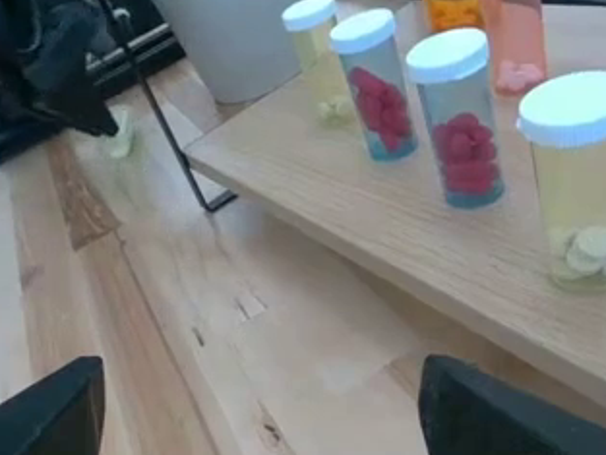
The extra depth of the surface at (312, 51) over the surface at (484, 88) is 4in.
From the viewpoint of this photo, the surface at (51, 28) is 17in away.
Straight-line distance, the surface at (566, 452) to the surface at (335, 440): 7in.
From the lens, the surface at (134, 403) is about 12in away.
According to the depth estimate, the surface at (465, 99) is 9in from the camera.
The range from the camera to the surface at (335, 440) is 10in.
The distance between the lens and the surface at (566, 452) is 3in.
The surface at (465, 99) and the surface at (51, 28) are 12in apart.
